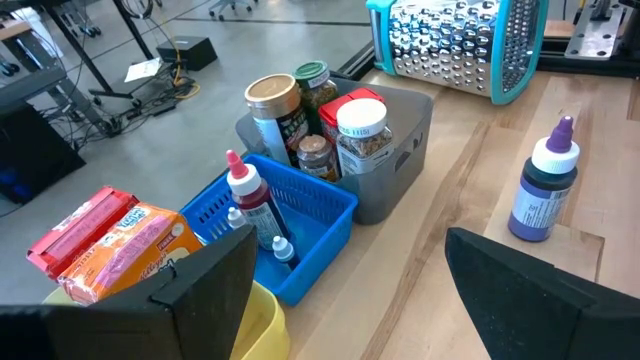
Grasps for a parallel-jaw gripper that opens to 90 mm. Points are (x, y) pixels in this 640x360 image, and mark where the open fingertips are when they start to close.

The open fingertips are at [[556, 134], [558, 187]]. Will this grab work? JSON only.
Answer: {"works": true}

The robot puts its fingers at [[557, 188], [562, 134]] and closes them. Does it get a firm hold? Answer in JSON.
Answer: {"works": true}

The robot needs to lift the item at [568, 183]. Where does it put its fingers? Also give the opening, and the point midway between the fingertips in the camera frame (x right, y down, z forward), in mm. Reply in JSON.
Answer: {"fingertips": [[513, 132], [598, 189]], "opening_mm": 73, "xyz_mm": [165, -18, 233]}

